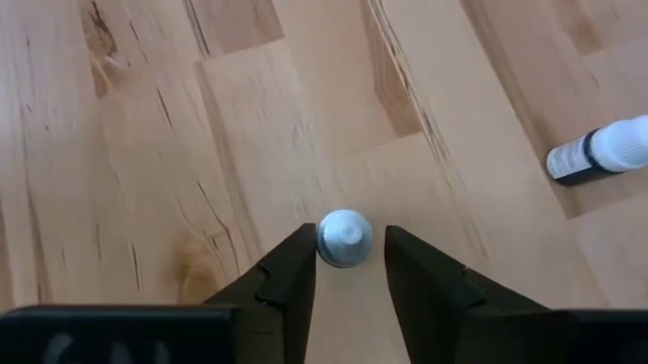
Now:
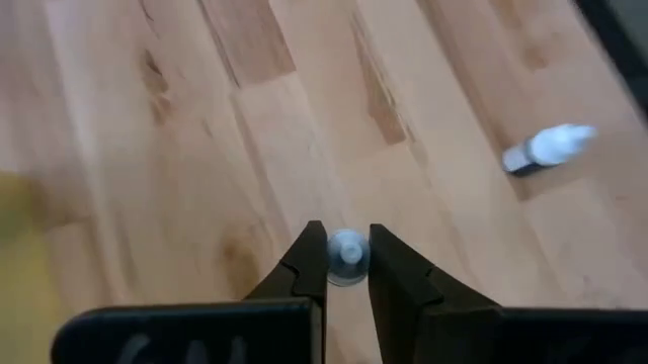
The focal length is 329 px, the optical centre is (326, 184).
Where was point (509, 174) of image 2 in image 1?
[554, 182]
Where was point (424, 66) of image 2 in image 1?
[447, 39]
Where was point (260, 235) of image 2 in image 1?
[222, 247]
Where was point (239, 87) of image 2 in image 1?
[209, 54]
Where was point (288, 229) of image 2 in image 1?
[259, 239]
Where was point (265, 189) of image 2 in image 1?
[233, 186]
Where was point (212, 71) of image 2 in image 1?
[176, 32]
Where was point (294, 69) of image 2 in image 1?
[281, 36]
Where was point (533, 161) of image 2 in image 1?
[595, 162]
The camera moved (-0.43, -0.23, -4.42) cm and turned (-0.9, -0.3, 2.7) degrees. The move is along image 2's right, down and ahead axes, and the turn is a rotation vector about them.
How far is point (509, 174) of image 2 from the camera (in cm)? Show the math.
Same point in image 1: (554, 182)
Lens distortion: small
Without the rotation = (554, 182) rotated by (0.9, 0.3, -2.7) degrees = (556, 166)
Shift in x = 556 - 509 = 47 px
Pixels from centre = 556 - 326 = 230 px
Depth = (focal length * move right - pixels from centre * move ahead) / shift = (329 * (-0.43) - 230 * (-4.42)) / 47 = (-141.47 - (-1016.6)) / 47 = 875.13 / 47 = 18.6 cm
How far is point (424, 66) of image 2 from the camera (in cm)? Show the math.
Same point in image 1: (447, 39)
Lens distortion: small
Without the rotation = (447, 39) rotated by (0.9, 0.3, -2.7) degrees = (443, 27)
Shift in y = 27 - 66 = -39 px
Pixels from centre = 27 - 184 = -157 px
Depth = (focal length * move down - pixels from centre * move ahead) / shift = (329 * (-0.23) - (-157) * (-4.42)) / (-39) = (-75.67 - 693.94) / (-39) = -769.61 / (-39) = 19.7 cm
